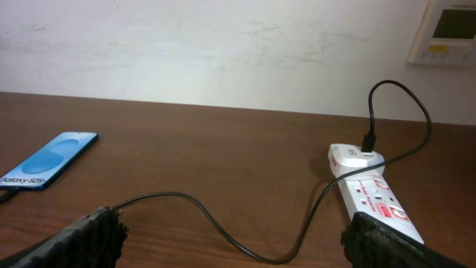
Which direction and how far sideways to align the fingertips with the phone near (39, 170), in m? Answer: left: 0.305 m
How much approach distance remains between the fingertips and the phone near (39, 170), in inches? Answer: 9.3 in
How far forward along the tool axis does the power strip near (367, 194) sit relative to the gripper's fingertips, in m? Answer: 0.189 m
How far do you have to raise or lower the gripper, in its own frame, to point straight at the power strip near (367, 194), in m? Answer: down: 0.138 m
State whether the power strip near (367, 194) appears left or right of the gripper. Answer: right
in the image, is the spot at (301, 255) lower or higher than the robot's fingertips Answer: lower
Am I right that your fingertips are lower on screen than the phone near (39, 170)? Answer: yes
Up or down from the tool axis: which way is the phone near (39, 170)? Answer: down
